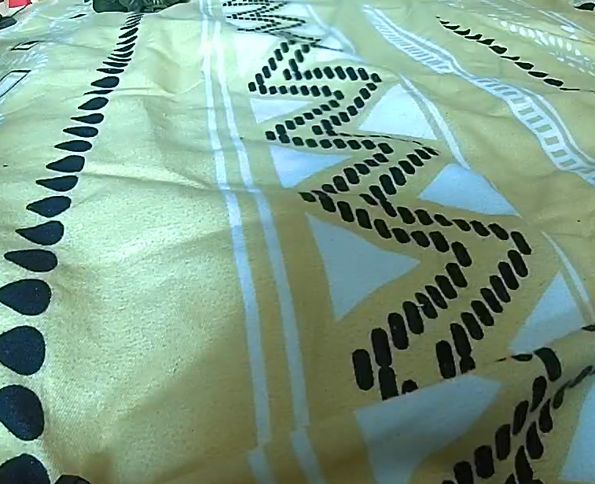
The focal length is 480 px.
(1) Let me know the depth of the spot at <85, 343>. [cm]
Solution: 11.7 centimetres or so.
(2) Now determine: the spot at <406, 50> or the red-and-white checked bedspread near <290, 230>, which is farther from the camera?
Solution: There isn't a red-and-white checked bedspread in this view.
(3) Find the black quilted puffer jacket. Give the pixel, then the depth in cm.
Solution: I can't find the black quilted puffer jacket in this picture.
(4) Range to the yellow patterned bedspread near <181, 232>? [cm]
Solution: Around 15.2 centimetres.
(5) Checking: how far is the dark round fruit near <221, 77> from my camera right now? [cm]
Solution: I can't see the dark round fruit here.
